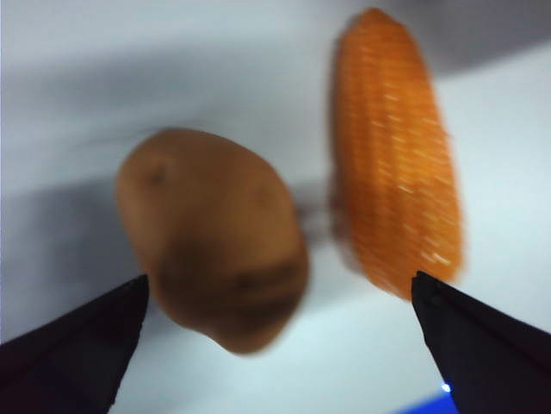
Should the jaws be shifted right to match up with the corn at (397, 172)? Yes.
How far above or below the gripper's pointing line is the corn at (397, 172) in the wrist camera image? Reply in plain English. In the gripper's frame, the corn at (397, 172) sits relative to its pointing line, up or down, at 2.4 cm up.
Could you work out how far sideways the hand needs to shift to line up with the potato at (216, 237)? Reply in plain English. The arm's lateral step to align the jaws with the potato at (216, 237) is 2.5 cm left.
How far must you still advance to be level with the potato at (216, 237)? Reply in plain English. Counting only the direction the gripper points, the potato at (216, 237) is ahead of the jaw tips by 1.9 cm.
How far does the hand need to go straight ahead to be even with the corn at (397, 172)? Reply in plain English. The corn at (397, 172) lies ahead of the gripper tips, along the gripper axis, by 5.8 cm.
